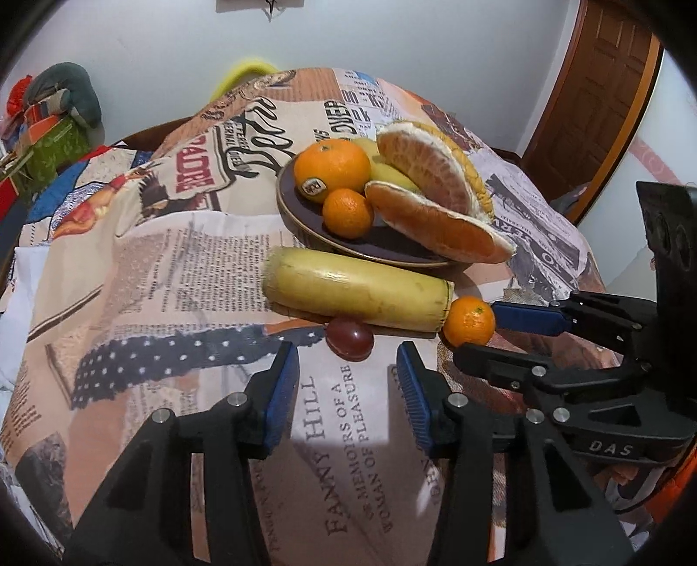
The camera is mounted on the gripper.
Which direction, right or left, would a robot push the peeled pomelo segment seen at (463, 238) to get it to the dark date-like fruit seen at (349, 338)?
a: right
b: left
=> b
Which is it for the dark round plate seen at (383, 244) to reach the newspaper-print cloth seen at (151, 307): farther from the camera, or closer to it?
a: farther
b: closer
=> b
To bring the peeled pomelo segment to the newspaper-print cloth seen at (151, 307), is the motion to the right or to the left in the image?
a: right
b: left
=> b
